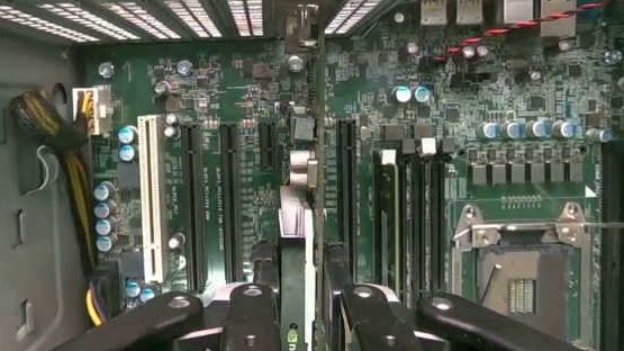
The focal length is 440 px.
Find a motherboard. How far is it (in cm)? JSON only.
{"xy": [459, 169], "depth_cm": 23.9}
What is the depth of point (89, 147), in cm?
23.6
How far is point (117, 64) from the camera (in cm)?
23.6
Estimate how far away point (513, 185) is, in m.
0.240
